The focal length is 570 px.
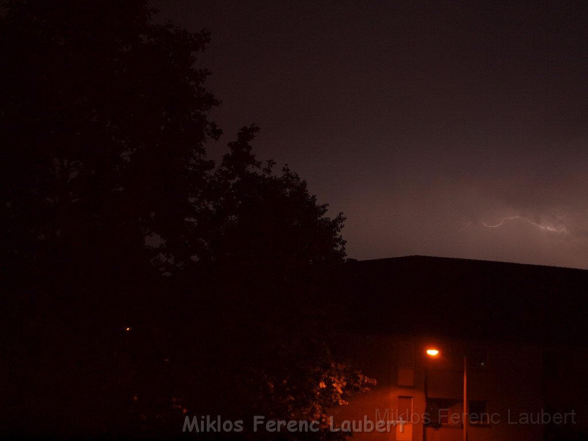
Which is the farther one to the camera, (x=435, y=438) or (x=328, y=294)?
(x=435, y=438)

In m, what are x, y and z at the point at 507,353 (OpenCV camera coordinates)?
(11.20, 6.96, 30.02)

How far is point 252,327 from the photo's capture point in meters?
17.3

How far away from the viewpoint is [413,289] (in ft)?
114

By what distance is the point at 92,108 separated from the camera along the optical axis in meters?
15.7

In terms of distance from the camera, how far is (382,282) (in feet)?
118

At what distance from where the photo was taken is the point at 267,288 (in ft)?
59.0

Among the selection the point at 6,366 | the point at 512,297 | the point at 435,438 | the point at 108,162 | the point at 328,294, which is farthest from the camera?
the point at 512,297

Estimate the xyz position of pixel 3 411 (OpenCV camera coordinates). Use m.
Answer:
(-6.80, 4.47, 13.43)

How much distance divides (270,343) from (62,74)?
31.3ft

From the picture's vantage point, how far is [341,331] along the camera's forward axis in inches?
1206

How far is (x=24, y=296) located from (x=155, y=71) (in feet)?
23.7

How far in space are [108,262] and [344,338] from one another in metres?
18.6

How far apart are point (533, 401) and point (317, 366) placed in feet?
48.6

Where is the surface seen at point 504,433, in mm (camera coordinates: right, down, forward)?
(10478, 10593, 28547)

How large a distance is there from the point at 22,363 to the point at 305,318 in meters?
8.65

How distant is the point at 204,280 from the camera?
56.6ft

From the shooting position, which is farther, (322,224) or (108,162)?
(322,224)

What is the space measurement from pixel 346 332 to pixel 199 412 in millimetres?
16174

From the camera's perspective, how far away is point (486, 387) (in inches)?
1154

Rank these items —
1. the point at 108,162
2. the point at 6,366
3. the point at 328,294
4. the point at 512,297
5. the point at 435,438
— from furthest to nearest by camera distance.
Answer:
1. the point at 512,297
2. the point at 435,438
3. the point at 328,294
4. the point at 108,162
5. the point at 6,366

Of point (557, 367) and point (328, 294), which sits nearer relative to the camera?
point (328, 294)

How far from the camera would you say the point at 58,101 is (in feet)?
48.2
